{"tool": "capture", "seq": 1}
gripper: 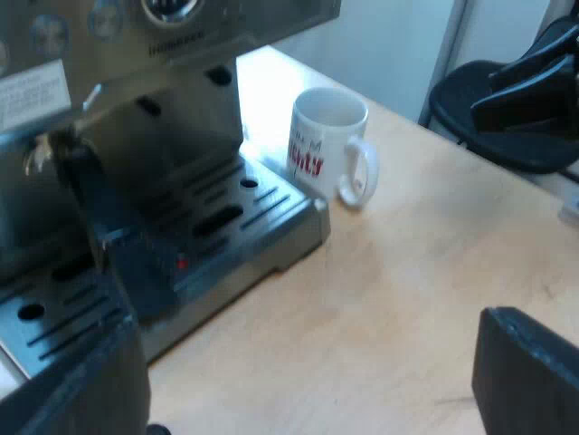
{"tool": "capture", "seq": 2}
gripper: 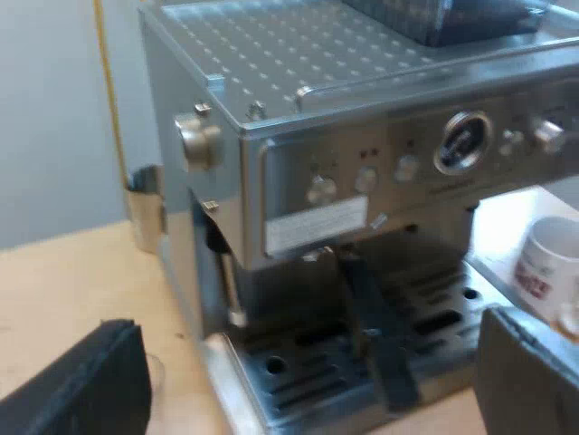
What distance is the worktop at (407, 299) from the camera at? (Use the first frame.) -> From where the picture was taken, the worktop at (407, 299) is about 52.2 centimeters away.
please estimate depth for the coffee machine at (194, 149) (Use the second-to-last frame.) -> The coffee machine at (194, 149) lies at roughly 52.5 centimeters from the camera.
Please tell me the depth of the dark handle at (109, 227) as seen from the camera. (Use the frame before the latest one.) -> Along the camera's viewing axis, the dark handle at (109, 227) is 27.5 centimeters out.
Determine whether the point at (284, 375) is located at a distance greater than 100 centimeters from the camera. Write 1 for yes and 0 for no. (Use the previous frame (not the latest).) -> 0
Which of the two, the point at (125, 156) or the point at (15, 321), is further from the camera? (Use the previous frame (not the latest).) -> From the camera's viewpoint, the farther of the point at (125, 156) and the point at (15, 321) is the point at (125, 156).
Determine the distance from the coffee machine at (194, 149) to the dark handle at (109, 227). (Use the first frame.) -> Going straight from the coffee machine at (194, 149) to the dark handle at (109, 227) covers 26.1 centimeters.
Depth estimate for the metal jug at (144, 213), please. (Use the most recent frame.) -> The metal jug at (144, 213) sits 65.0 centimeters from the camera.
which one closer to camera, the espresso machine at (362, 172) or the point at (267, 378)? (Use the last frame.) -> Of the two, the espresso machine at (362, 172) and the point at (267, 378), the one nearest the camera is the espresso machine at (362, 172).
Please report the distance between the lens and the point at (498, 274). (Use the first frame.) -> The camera sees the point at (498, 274) at a depth of 55.6 centimeters.
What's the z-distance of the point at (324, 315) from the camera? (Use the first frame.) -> In camera coordinates, the point at (324, 315) has a depth of 49.8 centimeters.
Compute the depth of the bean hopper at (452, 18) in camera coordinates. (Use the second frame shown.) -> The camera depth at the bean hopper at (452, 18) is 37.4 centimeters.
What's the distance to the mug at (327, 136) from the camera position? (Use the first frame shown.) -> In camera coordinates, the mug at (327, 136) has a depth of 54.8 centimeters.
